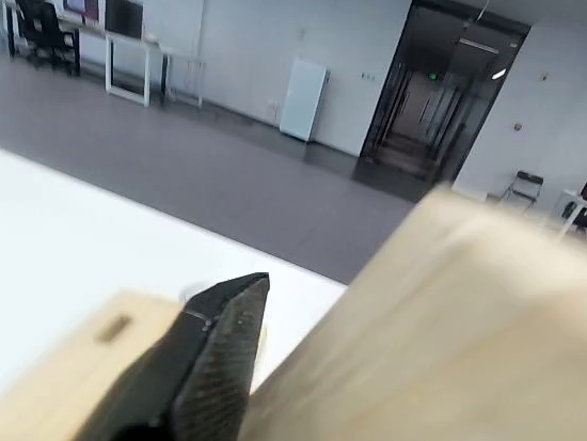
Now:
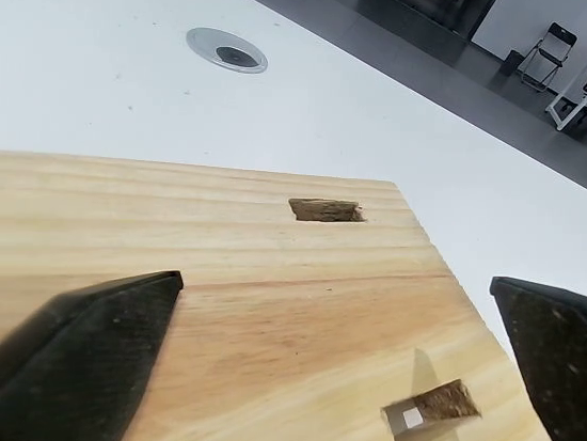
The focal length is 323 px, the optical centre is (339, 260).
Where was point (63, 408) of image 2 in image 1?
on the gripper
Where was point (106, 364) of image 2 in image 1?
on the gripper
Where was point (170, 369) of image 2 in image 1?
out of view
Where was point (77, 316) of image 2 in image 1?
on the gripper
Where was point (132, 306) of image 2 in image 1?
on the gripper
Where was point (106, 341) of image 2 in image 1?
on the gripper
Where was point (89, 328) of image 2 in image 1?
on the gripper
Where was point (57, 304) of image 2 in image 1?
on the gripper
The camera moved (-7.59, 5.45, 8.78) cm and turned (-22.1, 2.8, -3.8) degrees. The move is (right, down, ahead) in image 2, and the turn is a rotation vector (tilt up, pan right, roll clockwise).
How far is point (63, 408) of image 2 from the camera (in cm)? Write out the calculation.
Match in image 1: it moves with the camera, so can't triangulate
Depth ≈ 5.8 cm
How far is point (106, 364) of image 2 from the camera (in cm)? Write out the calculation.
Match in image 1: it moves with the camera, so can't triangulate
Depth ≈ 6.9 cm
